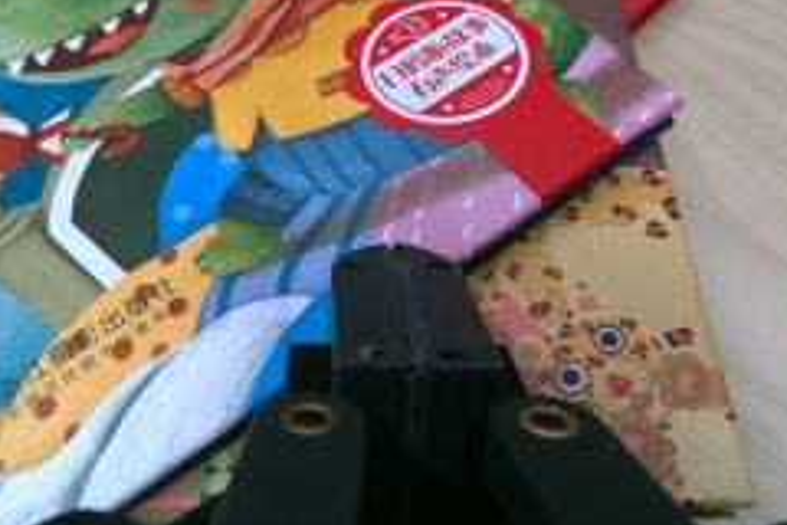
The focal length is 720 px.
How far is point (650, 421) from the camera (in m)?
0.103
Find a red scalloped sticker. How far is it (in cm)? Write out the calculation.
Position in the image: (447, 73)
Edges: (364, 27), (615, 142)
Span in the image = √((615 - 364)² + (142 - 27)²) = 276 px
Actual span ≈ 4.9 cm
Distance = focal length · actual span / span in the image = 720 · 4.9 / 276 = 12.8 cm
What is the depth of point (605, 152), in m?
0.120
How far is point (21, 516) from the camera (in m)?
0.086
